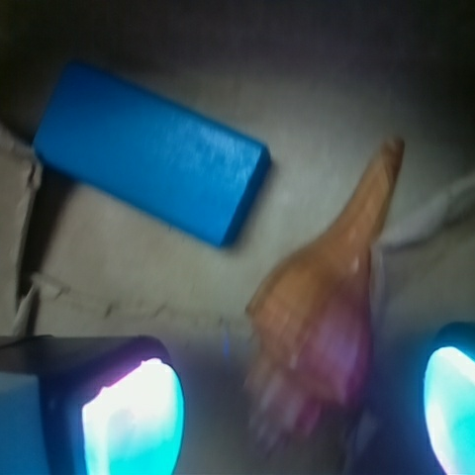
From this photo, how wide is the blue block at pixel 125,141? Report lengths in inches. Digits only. 1.2
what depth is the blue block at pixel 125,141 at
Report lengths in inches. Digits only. 3.4
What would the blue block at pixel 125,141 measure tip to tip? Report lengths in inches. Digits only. 2.5
